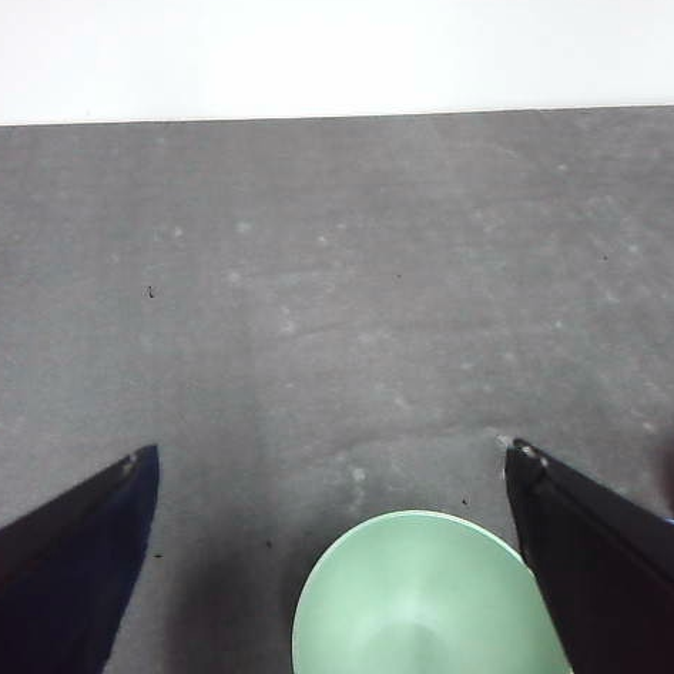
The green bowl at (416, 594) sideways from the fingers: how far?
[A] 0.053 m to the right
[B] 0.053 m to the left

A

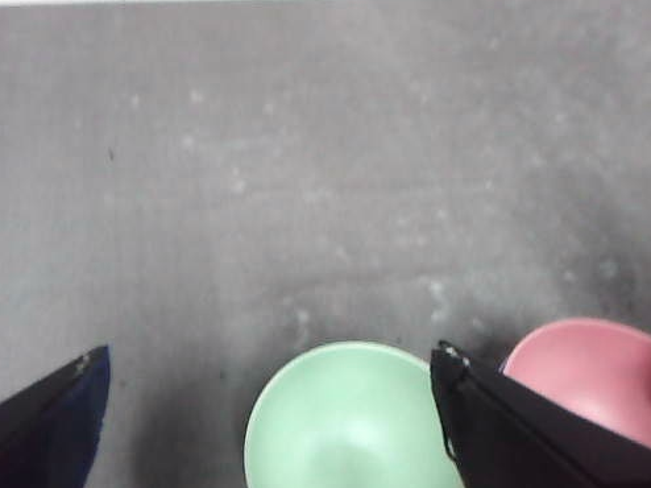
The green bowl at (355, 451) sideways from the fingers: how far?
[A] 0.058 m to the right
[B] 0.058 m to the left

A

